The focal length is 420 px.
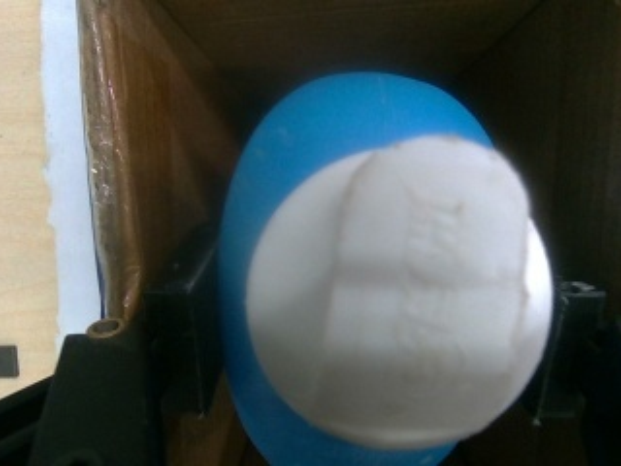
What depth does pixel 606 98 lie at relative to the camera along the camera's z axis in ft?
0.27

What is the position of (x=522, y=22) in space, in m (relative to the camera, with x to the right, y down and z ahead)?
(0.058, -0.057, 0.114)

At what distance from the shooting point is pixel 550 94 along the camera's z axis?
4.01 inches

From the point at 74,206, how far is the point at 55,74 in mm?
77

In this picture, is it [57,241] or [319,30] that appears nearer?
[319,30]

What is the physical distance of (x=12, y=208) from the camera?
0.27 meters

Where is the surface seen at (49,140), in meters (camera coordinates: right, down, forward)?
(-0.156, -0.055, 0.251)

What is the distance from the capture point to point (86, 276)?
25.3 centimetres

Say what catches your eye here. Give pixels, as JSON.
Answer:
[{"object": "blue-and-white ball", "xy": [379, 282]}]

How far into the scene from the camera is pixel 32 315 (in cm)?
27.0

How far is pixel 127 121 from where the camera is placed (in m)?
0.08

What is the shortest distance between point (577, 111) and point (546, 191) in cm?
1.8

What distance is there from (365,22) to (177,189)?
0.220 feet

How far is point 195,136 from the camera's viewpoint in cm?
11.6

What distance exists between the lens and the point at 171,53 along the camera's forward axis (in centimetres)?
10.0

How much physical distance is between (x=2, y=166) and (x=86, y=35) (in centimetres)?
24.9

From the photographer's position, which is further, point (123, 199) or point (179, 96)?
point (179, 96)

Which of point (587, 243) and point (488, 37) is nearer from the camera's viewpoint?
point (587, 243)
